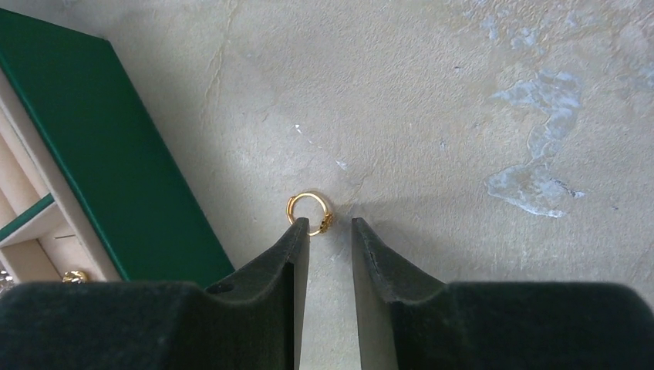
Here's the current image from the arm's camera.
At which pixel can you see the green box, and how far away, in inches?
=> (116, 177), 6 inches
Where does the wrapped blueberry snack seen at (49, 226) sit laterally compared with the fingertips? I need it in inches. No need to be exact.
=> not in view
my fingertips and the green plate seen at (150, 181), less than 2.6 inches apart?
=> not found
